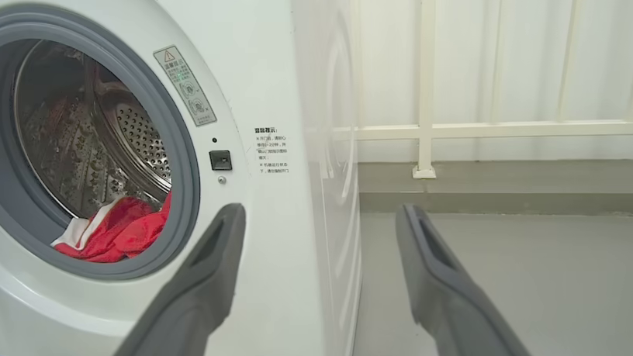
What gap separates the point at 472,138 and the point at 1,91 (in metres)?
1.243

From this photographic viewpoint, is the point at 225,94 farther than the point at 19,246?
No

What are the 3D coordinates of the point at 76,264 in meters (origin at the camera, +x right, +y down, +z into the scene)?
(-0.329, 0.118, 0.506)

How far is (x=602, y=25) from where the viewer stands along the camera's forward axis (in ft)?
3.755

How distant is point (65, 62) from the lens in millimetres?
715

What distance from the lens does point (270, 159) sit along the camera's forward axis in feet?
1.219

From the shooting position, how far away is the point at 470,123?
4.393ft

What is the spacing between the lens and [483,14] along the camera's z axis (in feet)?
4.009

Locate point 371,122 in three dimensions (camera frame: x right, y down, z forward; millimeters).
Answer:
(198, -205, 1394)

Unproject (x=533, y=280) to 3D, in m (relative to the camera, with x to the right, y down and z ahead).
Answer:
(0.514, 0.244, 0.901)

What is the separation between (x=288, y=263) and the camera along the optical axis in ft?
1.366

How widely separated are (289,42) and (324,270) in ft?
0.823

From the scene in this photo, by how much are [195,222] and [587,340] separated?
0.768 metres

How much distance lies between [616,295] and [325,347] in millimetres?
750

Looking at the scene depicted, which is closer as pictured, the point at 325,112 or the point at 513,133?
the point at 325,112

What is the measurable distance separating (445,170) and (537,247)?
443 mm

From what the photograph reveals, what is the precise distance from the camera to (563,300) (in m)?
0.829

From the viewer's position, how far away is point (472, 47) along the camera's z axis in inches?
49.69

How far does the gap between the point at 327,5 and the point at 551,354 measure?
72.6 centimetres

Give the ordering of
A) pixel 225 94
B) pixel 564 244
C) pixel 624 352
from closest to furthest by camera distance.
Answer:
pixel 225 94 < pixel 624 352 < pixel 564 244

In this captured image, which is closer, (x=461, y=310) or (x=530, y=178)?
(x=461, y=310)

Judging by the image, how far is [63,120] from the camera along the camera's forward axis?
29.02 inches

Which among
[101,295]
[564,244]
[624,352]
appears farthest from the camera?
[564,244]
